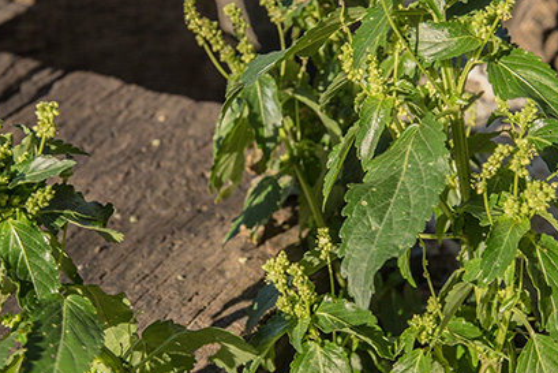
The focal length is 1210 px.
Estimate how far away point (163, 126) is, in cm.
71.1
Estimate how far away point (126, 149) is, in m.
0.689
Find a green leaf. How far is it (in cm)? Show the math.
Position in the image: (392, 202)
Opposite edges: (349, 290), (435, 120)
Size in pixels = √((435 − 349)² + (290 − 120)²) = 191 px
Real size ≈ 6.3 cm
Depth = focal length × real size ÷ size in pixels = 1210 × 6.3 ÷ 191 = 39.9 cm
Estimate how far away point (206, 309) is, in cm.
56.4
